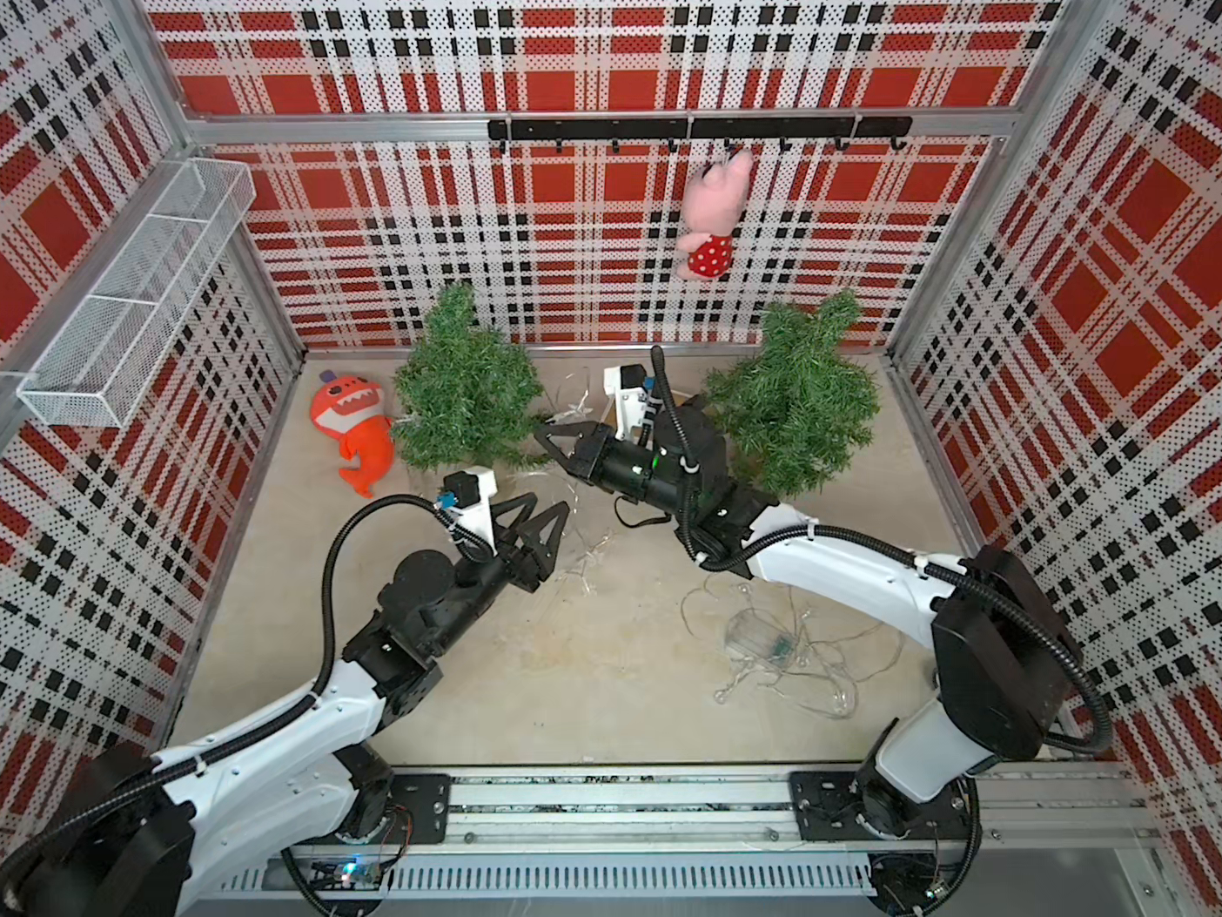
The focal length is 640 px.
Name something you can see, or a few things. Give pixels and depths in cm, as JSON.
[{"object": "aluminium base rail", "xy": [629, 836], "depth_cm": 73.9}, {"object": "white wire mesh basket", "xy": [99, 372], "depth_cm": 69.5}, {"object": "pink pig plush toy", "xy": [716, 198], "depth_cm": 91.8}]
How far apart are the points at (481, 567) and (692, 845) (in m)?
0.409
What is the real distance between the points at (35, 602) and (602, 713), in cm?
65.5
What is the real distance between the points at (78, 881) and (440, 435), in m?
0.498
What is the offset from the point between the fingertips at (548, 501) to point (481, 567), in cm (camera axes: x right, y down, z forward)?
-6.8, 5.8, -8.3
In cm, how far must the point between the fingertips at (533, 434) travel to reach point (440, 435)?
12.6
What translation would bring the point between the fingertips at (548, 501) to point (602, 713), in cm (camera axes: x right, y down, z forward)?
6.8, 28.6, 7.2
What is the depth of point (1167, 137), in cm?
71.5
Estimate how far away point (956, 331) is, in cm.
110.6
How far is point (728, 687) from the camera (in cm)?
83.2
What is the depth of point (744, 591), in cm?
91.7
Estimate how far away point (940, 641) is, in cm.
44.3
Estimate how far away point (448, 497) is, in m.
0.650
